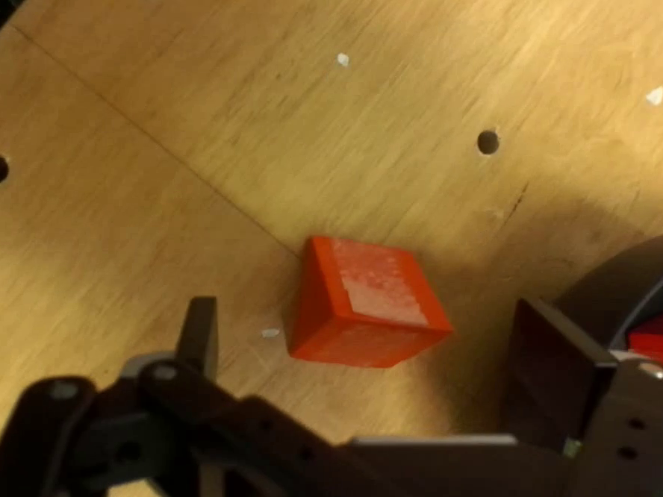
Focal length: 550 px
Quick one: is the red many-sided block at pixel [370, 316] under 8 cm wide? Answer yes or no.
yes
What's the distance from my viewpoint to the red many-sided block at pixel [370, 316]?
~16.4 cm
